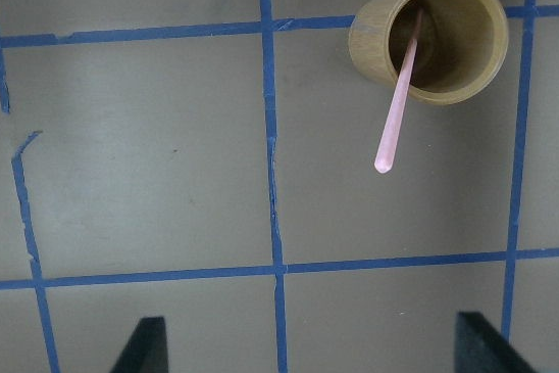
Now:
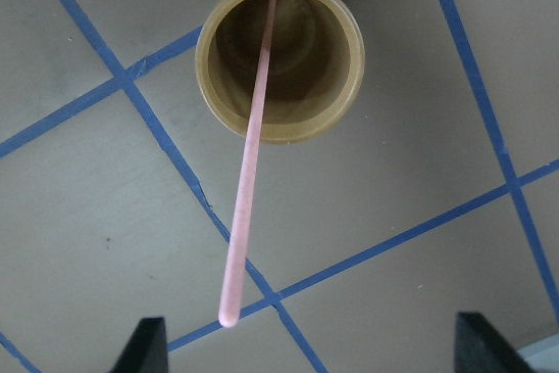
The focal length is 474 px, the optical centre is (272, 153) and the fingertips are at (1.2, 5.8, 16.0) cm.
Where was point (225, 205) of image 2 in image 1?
[285, 168]
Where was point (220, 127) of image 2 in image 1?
[318, 101]
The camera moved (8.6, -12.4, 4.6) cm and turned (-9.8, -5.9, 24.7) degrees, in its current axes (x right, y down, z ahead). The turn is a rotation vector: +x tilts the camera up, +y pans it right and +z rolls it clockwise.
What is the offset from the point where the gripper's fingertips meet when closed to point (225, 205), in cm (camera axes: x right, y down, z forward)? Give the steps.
Match in image 1: (285, 168)
Lens distortion: small
With the camera's turn undone = (285, 168) rotated by (9.8, 5.9, -24.7) degrees = (321, 71)
Parallax in y = 71 - 205 = -134 px
Pixels from centre = 71 - 153 = -82 px
Depth = (focal length · move down - pixels from centre · move ahead) / parallax = (474 · (-12.4) - (-82) · 4.6) / (-134) = (-5877.6 - (-377.2)) / (-134) = -5500.4 / (-134) = 41.0 cm
Right of the camera = (x - centre x) · depth / focal length = (225 - 272) · 41.0 / 474 = -4.1 cm
Down from the camera = (y - centre y) · depth / focal length = (205 - 153) · 41.0 / 474 = 4.5 cm
From the fingertips = (right, down, depth) - fingertips = (-4.1, 4.5, 41.0) - (1.2, 5.8, 16.0) = (-5.3, -1.3, 25.0) cm
Would the fingertips close on that exact spot? no
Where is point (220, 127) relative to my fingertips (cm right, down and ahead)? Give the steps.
Match in image 1: (318, 101)
Lens distortion: small
With the camera's turn undone = (318, 101) rotated by (9.8, 5.9, -24.7) degrees = (324, -8)
Parallax in y = -8 - 127 = -135 px
Pixels from centre = -8 - 153 = -161 px
Depth = (focal length · move down - pixels from centre · move ahead) / parallax = (474 · (-12.4) - (-161) · 4.6) / (-135) = (-5877.6 - (-740.6)) / (-135) = -5137 / (-135) = 38.1 cm
Right of the camera = (x - centre x) · depth / focal length = (220 - 272) · 38.1 / 474 = -4.2 cm
Down from the camera = (y - centre y) · depth / focal length = (127 - 153) · 38.1 / 474 = -2.1 cm
From the fingertips = (right, down, depth) - fingertips = (-4.2, -2.1, 38.1) - (1.2, 5.8, 16.0) = (-5.4, -7.9, 22.1) cm
Would the fingertips close on that exact spot? no
